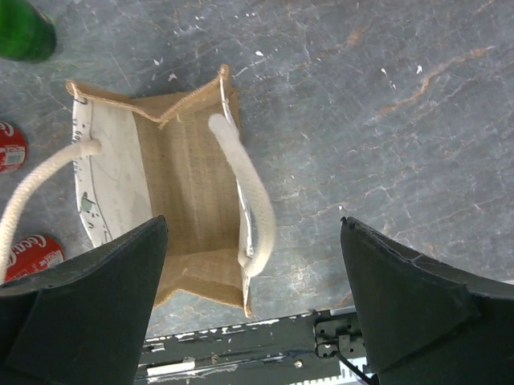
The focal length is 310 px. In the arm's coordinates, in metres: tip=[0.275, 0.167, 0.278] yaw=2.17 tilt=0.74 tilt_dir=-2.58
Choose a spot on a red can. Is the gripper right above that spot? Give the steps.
Red can: pixel (13, 143)
Going straight down, the gripper lands at: (252, 220)
Offset right in the picture: about -0.273 m
Offset up in the picture: about 0.044 m
Picture right, in the arm's axes = (cos(yaw), sin(yaw)) = (cos(2.17), sin(2.17)) = (-0.564, 0.826)
Picture up, in the arm's axes = (-sin(yaw), cos(yaw)) = (-0.826, -0.564)
Move = offset right * picture right + offset up * picture up = -0.273 * (-0.564, 0.826) + 0.044 * (-0.826, -0.564) = (0.118, -0.250) m
Goal = tip + move = (0.275, 0.167) + (0.118, -0.250) = (0.393, -0.083) m
Length of the move = sqrt(0.118^2 + (-0.250)^2) = 0.276 m
Lined up (within 0.02 m)? 0.276 >= 0.02, so no
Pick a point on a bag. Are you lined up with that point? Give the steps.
Bag: pixel (172, 168)
Going straight down, the gripper lands at: (252, 220)
Offset right in the picture: about -0.097 m
Offset up in the picture: about 0.013 m
Picture right, in the arm's axes = (cos(yaw), sin(yaw)) = (cos(2.17), sin(2.17)) = (-0.564, 0.826)
Picture up, in the arm's axes = (-sin(yaw), cos(yaw)) = (-0.826, -0.564)
Move = offset right * picture right + offset up * picture up = -0.097 * (-0.564, 0.826) + 0.013 * (-0.826, -0.564) = (0.044, -0.087) m
Goal = tip + move = (0.275, 0.167) + (0.044, -0.087) = (0.319, 0.080) m
Length of the move = sqrt(0.044^2 + (-0.087)^2) = 0.097 m
Lined up (within 0.02 m)? 0.097 >= 0.02, so no
